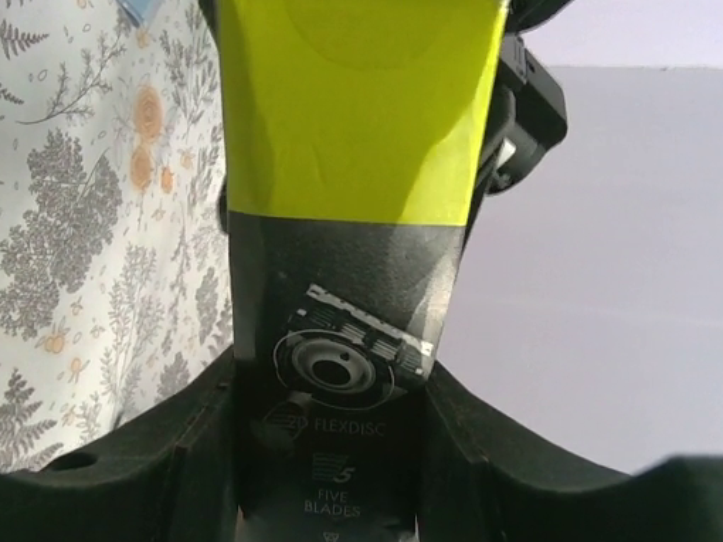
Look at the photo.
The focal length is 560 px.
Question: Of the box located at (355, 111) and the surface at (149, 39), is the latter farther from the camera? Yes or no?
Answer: yes

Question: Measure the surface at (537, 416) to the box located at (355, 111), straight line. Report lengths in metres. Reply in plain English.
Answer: Estimated: 0.625 metres.

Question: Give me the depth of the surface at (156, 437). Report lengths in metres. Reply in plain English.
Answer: Estimated at 0.083 metres.

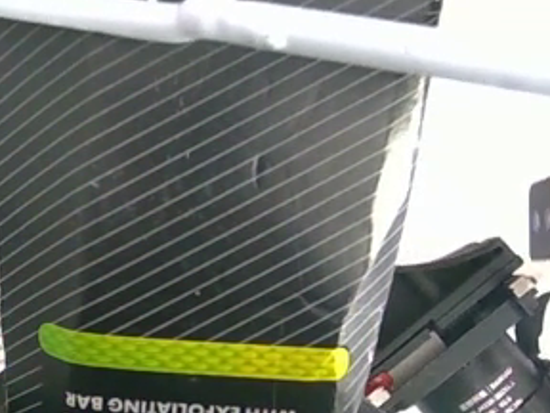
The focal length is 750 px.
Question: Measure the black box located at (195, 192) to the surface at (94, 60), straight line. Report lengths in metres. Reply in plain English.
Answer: Estimated: 0.018 metres.

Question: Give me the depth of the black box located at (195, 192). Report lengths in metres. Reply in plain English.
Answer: Estimated at 0.083 metres.

